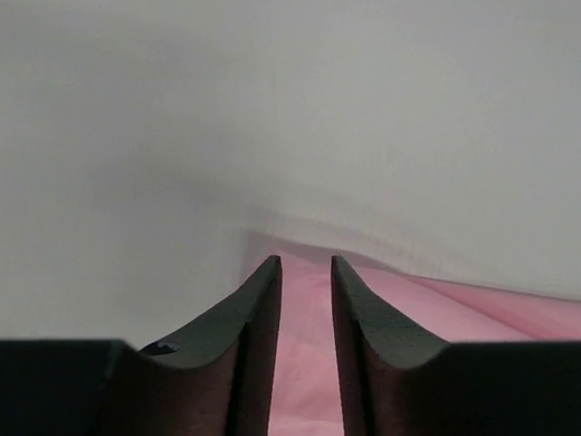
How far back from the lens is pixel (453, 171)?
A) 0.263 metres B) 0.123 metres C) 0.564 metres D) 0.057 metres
A) 0.263 metres
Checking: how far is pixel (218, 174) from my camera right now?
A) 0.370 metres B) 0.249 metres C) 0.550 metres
B) 0.249 metres
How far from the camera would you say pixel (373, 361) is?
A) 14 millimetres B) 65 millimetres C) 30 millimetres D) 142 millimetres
B) 65 millimetres
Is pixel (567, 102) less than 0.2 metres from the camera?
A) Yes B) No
B) No
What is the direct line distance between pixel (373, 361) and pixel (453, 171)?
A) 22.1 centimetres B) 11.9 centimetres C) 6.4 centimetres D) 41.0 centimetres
A) 22.1 centimetres
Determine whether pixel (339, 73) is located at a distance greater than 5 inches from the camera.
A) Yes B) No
A) Yes
